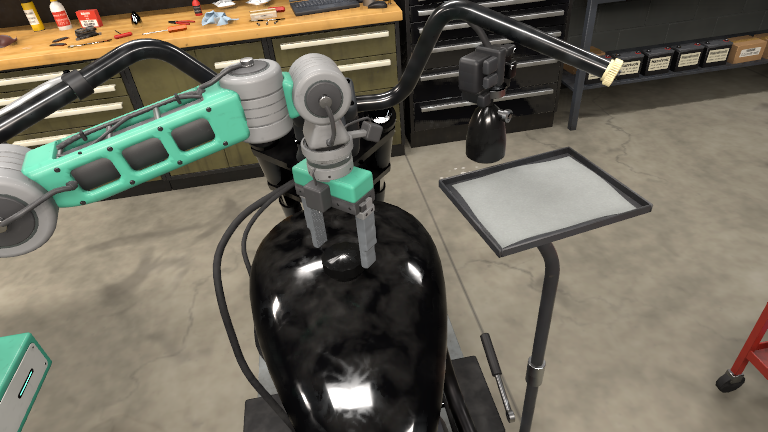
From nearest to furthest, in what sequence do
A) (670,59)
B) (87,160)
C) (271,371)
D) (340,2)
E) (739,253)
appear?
(87,160) → (271,371) → (739,253) → (340,2) → (670,59)

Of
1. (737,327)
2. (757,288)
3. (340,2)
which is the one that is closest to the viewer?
(737,327)

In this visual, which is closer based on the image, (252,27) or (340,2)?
(252,27)

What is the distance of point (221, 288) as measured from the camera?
0.966m

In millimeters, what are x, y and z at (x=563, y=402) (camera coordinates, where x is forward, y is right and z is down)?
(1722, 628, 652)

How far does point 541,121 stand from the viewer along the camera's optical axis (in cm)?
333.2

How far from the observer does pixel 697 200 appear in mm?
2592

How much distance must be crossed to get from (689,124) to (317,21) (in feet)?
8.204

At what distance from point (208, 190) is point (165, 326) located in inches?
43.32

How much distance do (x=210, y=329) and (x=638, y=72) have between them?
3012mm

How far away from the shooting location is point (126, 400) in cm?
186.1

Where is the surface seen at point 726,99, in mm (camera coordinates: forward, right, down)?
(3512, 2443, -831)

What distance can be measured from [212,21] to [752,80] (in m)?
3.875

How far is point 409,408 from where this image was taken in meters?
0.681

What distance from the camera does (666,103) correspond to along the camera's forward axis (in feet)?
11.585

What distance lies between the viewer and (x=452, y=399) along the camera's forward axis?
1.235m

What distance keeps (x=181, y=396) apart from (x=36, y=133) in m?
1.811

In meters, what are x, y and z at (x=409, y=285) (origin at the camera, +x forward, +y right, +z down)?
(0.781, 0.040, 0.110)

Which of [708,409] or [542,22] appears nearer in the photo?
[708,409]

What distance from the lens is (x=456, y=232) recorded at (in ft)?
8.287

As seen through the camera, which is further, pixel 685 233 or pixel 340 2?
pixel 340 2

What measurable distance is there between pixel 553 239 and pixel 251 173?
259.6 cm

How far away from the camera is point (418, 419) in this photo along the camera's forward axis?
0.679m
